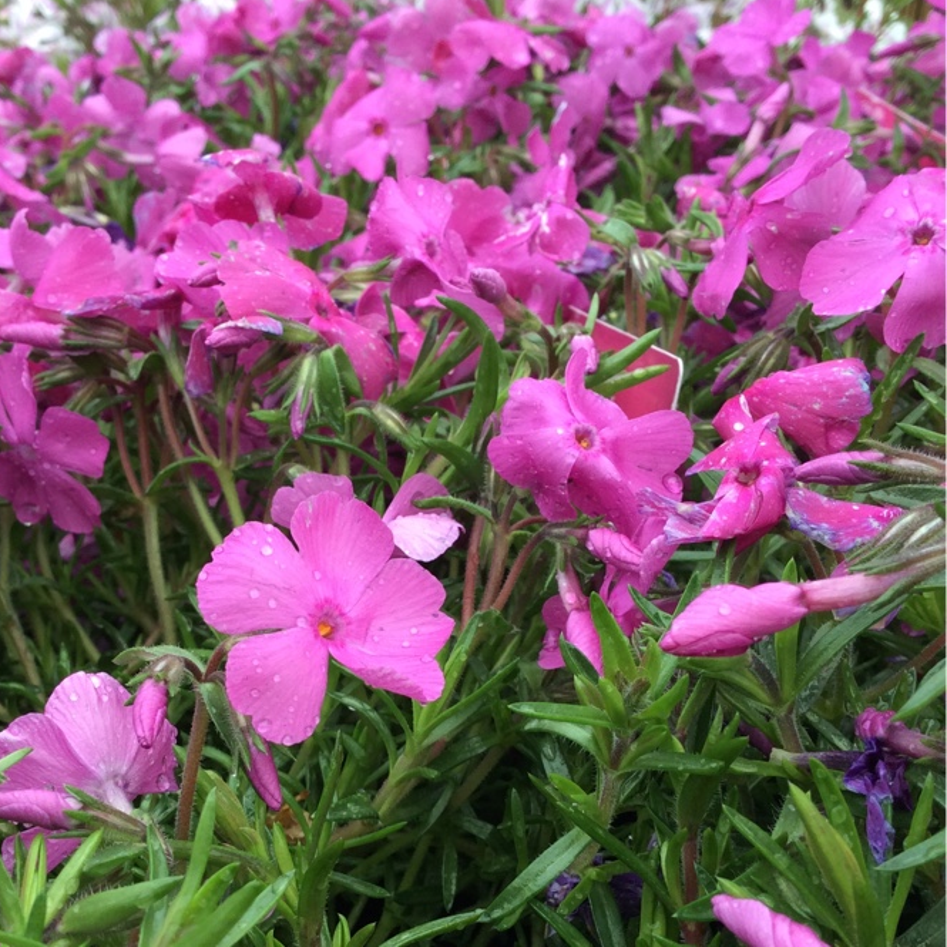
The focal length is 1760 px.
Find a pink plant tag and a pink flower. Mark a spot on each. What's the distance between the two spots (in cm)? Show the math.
Pink plant tag: at (652, 358), depth ≈ 20.2 cm
Pink flower: at (321, 613), depth ≈ 15.8 cm
Offset across the image ≈ 4.3 cm
Depth offset = 20.2 - 15.8 = 4.4 cm
Distance = √(offset across the image² + depth offset²) = √(4.3² + 4.4²) = 6.2 cm
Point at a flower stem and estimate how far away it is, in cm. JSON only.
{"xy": [191, 766], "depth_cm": 15.3}
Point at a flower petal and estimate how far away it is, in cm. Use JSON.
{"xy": [398, 632], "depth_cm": 15.8}
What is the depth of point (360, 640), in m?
0.158
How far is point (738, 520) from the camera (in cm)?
15.1
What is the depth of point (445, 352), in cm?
20.5
